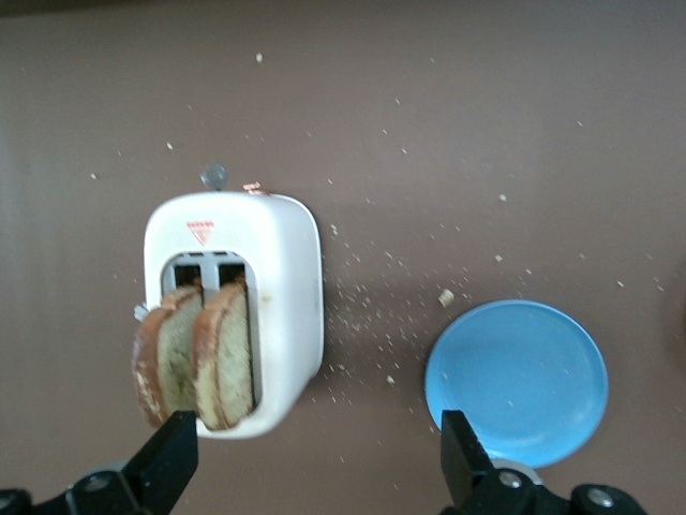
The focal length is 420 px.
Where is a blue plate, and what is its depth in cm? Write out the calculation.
Location: (512, 364)
Endpoints: (442, 335), (596, 426)
Span in the image = √((596 − 442)² + (426 − 335)²) = 179 px
True span ≈ 19.8 cm
Depth = focal length × true span ÷ span in the image = 420 × 19.8 ÷ 179 = 46.5 cm
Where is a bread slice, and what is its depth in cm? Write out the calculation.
Location: (222, 367)
Endpoints: (217, 294), (225, 428)
Span in the image = √((225 − 217)² + (428 − 294)²) = 134 px
True span ≈ 10.1 cm
Depth = focal length × true span ÷ span in the image = 420 × 10.1 ÷ 134 = 31.7 cm
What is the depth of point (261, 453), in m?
0.55
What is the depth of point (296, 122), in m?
0.49
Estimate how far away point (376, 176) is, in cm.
48.9
